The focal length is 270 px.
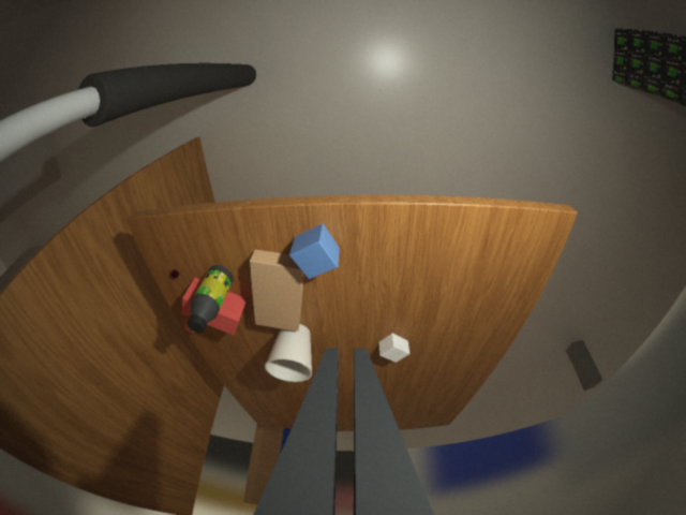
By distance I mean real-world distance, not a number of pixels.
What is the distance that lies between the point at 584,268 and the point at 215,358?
210.0 centimetres

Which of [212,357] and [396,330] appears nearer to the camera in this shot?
[396,330]

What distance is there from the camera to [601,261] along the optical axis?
4.251 feet

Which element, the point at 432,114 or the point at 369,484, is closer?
the point at 369,484

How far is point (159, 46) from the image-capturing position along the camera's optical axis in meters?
0.711

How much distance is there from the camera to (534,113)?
850 mm

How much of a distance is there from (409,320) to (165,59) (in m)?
1.299

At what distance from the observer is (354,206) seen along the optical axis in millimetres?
383

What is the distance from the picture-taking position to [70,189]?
3.544 feet

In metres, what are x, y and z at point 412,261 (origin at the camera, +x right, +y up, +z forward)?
(0.113, -0.006, 0.438)

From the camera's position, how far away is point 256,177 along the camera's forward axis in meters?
1.098

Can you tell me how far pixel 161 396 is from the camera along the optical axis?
696 millimetres

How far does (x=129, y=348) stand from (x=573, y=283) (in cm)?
237.1

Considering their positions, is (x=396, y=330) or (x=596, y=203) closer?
(x=396, y=330)

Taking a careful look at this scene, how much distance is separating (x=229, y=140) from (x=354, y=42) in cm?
62.2

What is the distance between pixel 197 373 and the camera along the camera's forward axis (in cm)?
95.0

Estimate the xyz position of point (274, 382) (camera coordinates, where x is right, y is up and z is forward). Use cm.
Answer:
(-19.6, -36.0, 71.8)

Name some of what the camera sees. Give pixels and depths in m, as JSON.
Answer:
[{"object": "block", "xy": [315, 251], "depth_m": 0.370}, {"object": "box", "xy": [277, 290], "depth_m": 0.443}, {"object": "bottle", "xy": [209, 297], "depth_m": 0.398}, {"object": "cup", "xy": [291, 350], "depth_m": 0.478}]
